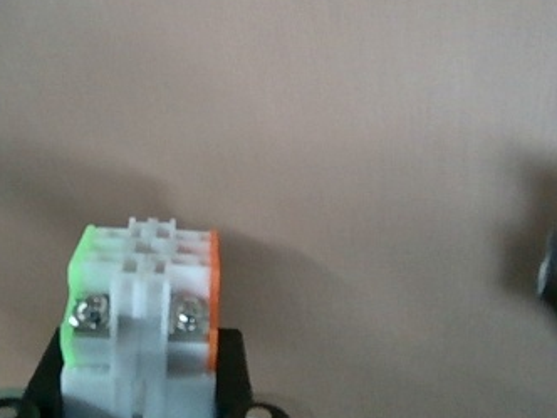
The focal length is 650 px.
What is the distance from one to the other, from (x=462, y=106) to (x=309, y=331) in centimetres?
7.4

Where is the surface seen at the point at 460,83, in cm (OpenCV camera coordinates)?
(4.6, -3.2, 17.1)

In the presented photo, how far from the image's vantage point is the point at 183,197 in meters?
0.178

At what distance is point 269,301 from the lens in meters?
0.187

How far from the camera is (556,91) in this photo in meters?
0.172

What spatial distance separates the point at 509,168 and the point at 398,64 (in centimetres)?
4.0

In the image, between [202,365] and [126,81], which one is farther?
[126,81]

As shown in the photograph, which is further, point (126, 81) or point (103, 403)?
point (126, 81)

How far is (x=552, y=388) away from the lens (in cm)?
19.4

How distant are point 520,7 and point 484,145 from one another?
0.035 m

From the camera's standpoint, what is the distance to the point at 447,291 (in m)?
0.186

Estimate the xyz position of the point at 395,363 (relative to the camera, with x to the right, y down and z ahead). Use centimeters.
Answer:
(3.1, 4.2, 19.2)

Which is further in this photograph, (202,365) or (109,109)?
(109,109)

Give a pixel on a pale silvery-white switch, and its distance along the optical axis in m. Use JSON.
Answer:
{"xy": [140, 314], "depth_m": 0.122}

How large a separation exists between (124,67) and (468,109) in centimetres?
9.0

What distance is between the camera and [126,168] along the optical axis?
176 millimetres

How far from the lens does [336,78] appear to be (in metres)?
0.170

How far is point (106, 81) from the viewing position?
0.169 m
